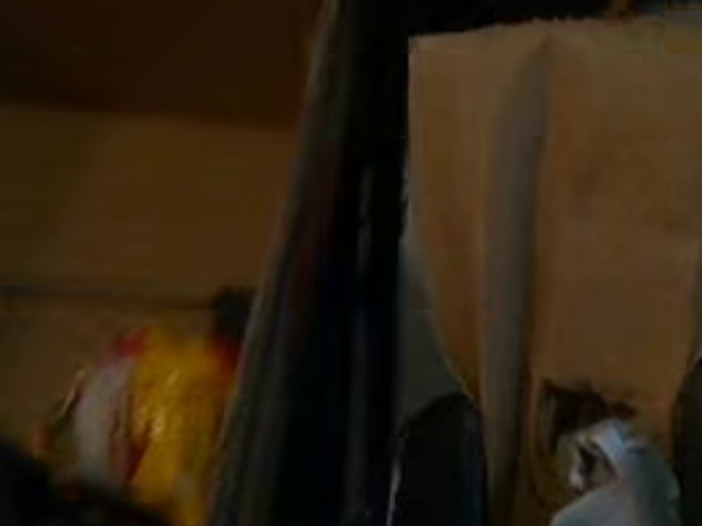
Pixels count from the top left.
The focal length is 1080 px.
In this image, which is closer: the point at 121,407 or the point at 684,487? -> point at 684,487
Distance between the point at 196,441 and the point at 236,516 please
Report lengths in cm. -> 11.1
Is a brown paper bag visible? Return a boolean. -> true
